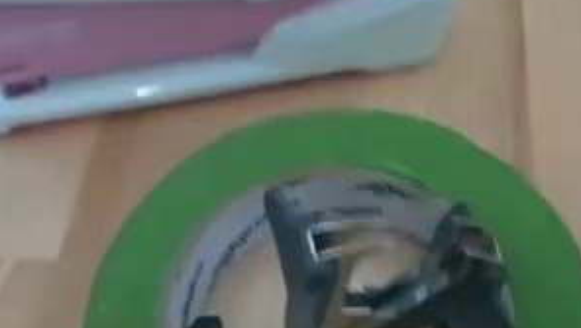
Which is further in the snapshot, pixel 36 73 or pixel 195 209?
pixel 36 73

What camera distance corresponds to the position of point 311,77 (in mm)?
216

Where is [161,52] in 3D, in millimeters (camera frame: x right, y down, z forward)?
(-40, -34, 201)

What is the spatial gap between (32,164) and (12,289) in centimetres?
4.6

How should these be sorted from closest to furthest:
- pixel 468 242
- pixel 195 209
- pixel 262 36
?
1. pixel 468 242
2. pixel 195 209
3. pixel 262 36

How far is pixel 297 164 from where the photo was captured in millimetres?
168

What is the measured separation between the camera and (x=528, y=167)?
0.610 feet

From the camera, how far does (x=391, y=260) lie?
6.53 inches

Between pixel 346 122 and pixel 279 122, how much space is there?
0.72 inches

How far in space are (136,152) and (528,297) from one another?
0.421 ft

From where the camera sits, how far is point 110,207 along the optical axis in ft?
0.647

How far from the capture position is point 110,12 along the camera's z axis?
0.610 feet

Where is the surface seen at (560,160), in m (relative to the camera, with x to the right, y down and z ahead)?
(0.078, -0.001, 0.186)

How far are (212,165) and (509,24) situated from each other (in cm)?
11.5

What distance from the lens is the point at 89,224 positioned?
0.637 feet

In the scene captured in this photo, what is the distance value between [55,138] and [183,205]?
76 mm

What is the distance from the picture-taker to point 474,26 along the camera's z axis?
8.70 inches

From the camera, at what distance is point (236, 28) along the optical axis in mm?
196

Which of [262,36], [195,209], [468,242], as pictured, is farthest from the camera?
[262,36]

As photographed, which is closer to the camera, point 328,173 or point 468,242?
point 468,242

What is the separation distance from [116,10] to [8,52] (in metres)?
0.039

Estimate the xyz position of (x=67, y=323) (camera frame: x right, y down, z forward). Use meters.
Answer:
(-0.063, 0.045, 0.176)

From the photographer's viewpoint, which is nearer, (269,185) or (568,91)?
(269,185)
